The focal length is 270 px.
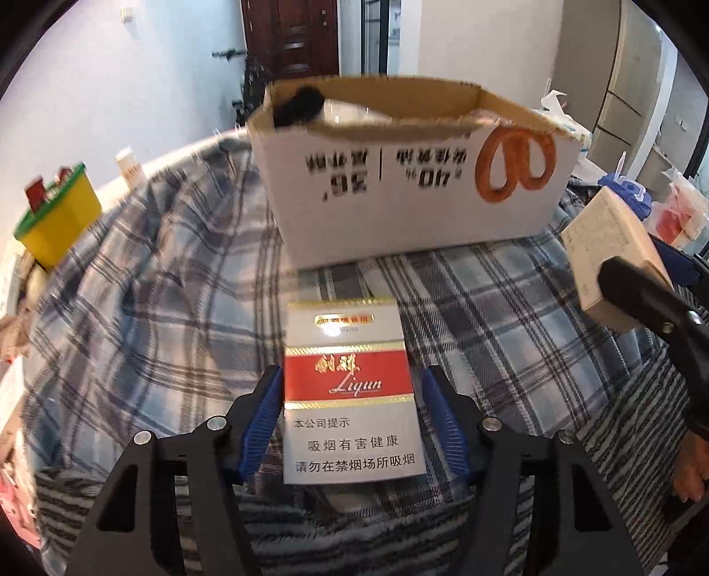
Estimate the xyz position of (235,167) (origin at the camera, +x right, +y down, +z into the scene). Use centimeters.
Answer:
(-12.0, -13.4, 23.5)

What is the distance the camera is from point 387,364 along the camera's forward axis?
4.65 inches

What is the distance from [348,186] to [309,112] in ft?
0.31

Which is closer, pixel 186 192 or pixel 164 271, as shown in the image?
pixel 164 271

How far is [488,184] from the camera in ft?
0.46

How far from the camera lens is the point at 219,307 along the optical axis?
0.476ft

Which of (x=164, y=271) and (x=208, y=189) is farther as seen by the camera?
(x=208, y=189)

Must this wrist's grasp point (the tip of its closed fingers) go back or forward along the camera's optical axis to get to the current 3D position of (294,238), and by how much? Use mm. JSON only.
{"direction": "forward", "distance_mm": 19}

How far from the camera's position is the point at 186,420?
120 millimetres

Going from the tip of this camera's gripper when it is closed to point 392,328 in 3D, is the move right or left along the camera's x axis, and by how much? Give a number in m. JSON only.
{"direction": "right", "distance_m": 0.018}

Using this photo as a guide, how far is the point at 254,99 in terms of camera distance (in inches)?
60.70

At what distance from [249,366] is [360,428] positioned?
6.6 centimetres

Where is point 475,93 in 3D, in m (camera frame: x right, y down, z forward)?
(0.118, -0.201, 0.190)

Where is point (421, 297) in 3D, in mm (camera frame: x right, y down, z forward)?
(40, -1, 160)

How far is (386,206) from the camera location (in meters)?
0.14

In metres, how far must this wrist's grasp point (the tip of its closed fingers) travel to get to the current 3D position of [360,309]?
0.03

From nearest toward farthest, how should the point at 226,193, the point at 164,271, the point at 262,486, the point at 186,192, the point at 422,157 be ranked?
1. the point at 262,486
2. the point at 422,157
3. the point at 164,271
4. the point at 186,192
5. the point at 226,193

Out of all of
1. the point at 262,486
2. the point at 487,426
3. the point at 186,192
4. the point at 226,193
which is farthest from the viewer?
the point at 226,193

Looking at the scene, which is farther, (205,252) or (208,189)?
(208,189)

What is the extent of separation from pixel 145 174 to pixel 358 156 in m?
0.38

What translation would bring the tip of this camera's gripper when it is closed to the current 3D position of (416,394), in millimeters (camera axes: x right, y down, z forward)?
(32, 14, 2)

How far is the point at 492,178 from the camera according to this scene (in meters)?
0.14

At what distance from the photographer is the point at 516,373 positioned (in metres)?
0.14

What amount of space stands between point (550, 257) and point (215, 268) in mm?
257

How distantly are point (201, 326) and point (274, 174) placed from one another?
0.09m

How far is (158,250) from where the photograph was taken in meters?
0.18

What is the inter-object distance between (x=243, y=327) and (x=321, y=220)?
0.07 metres
